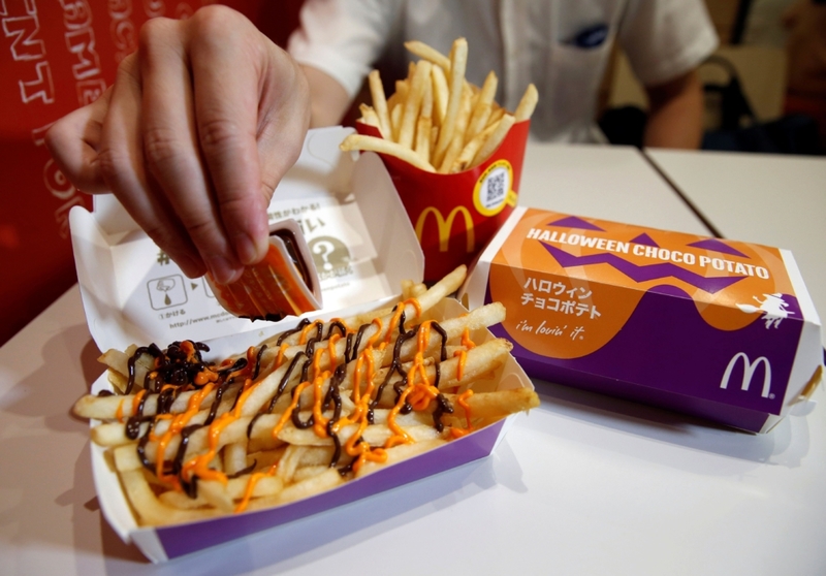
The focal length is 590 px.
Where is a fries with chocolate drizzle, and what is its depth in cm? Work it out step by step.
Position in the image: (297, 407)
Opposite edges: (99, 444), (508, 353)
Size in the image = sqrt((508 - 99)**2 + (444 - 353)**2) = 419 px
Real size ~ 13.4 cm
Depth = focal length * real size / size in the image = 590 * 13.4 / 419 = 18.9 cm
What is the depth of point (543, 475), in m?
0.206
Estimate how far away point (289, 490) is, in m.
0.170
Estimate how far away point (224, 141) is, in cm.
17.2
